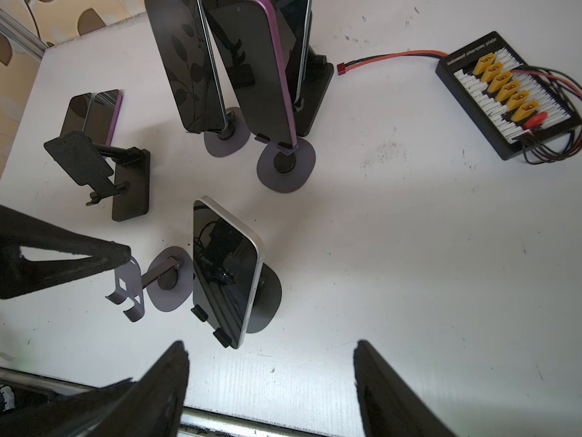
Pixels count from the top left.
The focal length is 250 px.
Between the connector board and the phone stand seen at x=78, y=154, which is nearer the lens? From the camera's viewpoint, the closer of the phone stand seen at x=78, y=154 and the connector board is the connector board.
wondering how long the connector board is Along its longest axis, the connector board measures 5.5 in.
Work out how far the phone stand seen at x=78, y=154 is from the connector board seen at x=512, y=104. A straight line from the phone stand seen at x=78, y=154 to the connector board seen at x=512, y=104 would be 21.3 in long.
